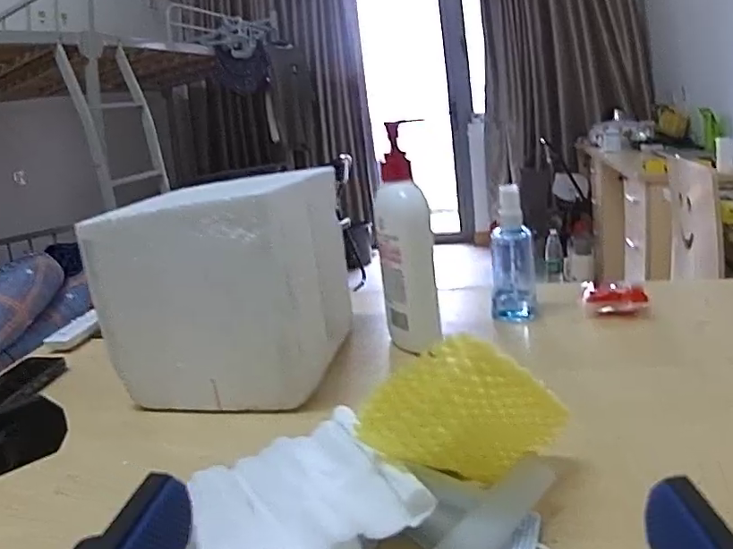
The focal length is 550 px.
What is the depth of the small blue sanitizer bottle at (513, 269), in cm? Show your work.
Real span ~ 12.9 cm
Opposite edges: (511, 184), (515, 320)
Apparent span = sqrt((515 - 511)**2 + (320 - 184)**2) = 136 px
Distance from the camera = focal length * real span / apparent span = 550 * 12.9 / 136 = 52.2 cm
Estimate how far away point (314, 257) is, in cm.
42.3
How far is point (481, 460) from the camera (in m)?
0.260
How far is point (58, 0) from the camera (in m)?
2.313
